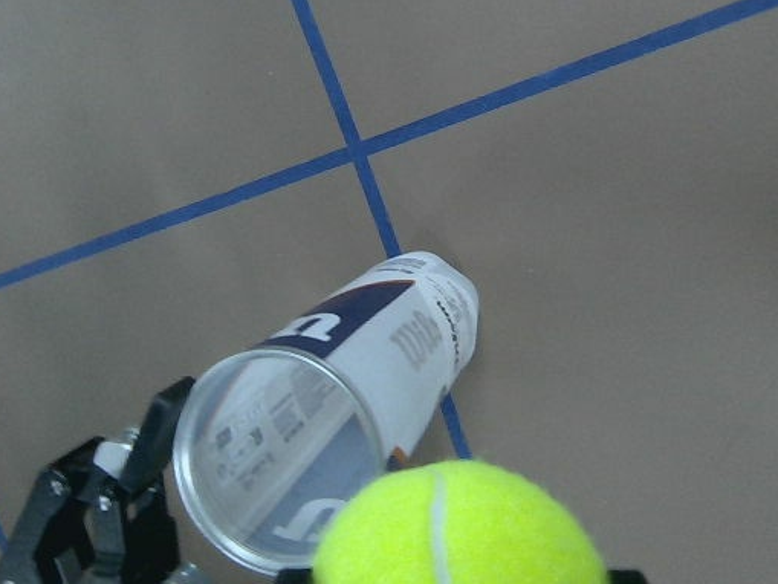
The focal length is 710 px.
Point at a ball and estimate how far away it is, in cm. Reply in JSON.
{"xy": [448, 522], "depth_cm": 13.1}
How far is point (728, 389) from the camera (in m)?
0.408
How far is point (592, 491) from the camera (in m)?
0.438
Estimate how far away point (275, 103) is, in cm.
44.9
